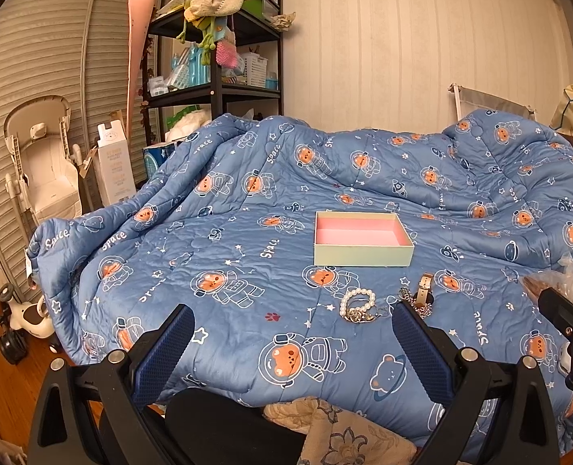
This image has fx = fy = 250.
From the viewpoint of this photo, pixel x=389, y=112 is 53 inches away.
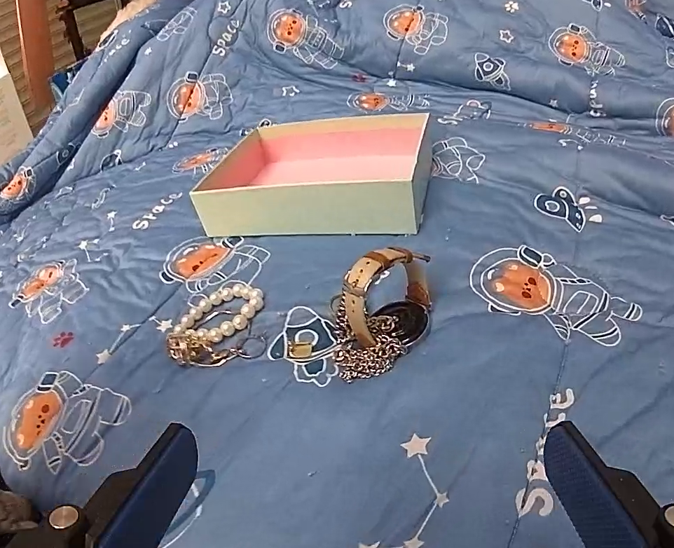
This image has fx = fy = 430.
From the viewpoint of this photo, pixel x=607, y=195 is 13 inches away.
